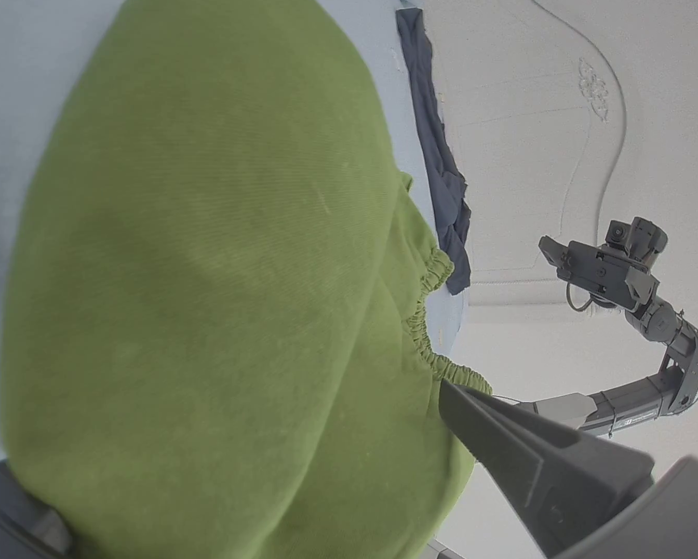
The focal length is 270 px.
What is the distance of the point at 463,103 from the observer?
31.32 inches

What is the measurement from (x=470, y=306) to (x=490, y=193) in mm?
377

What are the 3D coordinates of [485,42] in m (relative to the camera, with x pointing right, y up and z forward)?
(0.526, 0.832, 0.708)

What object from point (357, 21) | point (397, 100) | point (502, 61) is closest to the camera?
point (357, 21)

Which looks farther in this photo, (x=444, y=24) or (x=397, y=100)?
(x=444, y=24)

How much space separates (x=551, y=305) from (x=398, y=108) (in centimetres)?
79.9

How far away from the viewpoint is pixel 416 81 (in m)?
0.439

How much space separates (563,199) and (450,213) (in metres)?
0.535

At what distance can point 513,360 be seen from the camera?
2.746 feet

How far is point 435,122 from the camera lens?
19.55 inches

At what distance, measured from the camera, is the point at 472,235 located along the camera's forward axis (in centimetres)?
86.5

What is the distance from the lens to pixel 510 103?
72.5 cm

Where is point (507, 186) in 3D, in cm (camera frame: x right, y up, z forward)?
(51.7, 28.9, 78.2)

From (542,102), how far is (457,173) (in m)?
0.512

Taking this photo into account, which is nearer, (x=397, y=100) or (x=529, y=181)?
(x=397, y=100)

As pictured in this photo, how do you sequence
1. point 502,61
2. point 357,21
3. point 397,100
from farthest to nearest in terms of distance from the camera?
point 502,61
point 397,100
point 357,21

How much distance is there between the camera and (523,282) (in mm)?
797

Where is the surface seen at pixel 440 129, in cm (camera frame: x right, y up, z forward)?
(20.1, 31.3, 51.1)

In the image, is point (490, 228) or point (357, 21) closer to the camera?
point (357, 21)

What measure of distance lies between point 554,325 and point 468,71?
0.906 meters

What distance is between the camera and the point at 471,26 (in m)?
0.715

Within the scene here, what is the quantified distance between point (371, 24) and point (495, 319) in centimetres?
87.3

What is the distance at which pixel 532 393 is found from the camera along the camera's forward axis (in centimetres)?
81.4
